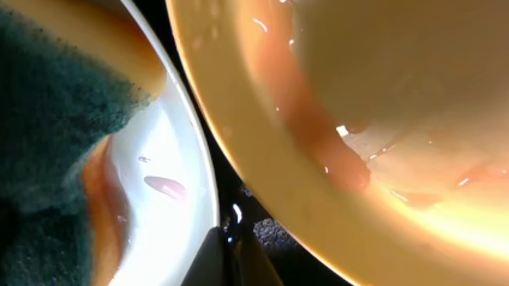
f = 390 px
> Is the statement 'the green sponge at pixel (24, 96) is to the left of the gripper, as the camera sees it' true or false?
true
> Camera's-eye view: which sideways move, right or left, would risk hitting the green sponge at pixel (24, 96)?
left
